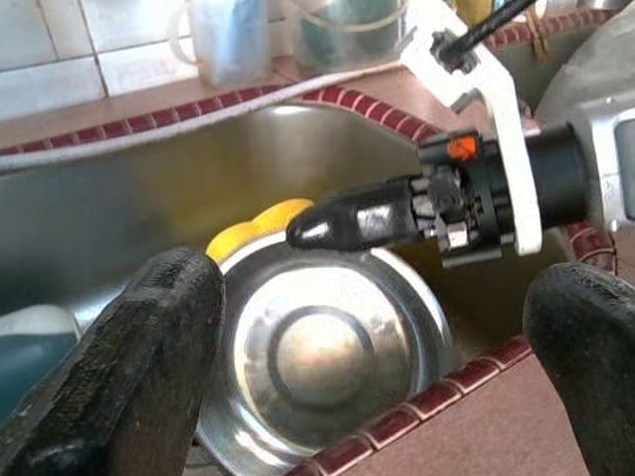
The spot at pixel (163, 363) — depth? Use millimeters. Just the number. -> 71
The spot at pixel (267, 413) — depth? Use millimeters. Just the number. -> 329
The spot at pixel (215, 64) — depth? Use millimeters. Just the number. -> 459
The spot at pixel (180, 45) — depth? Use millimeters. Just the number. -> 484
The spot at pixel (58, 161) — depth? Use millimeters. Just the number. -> 390
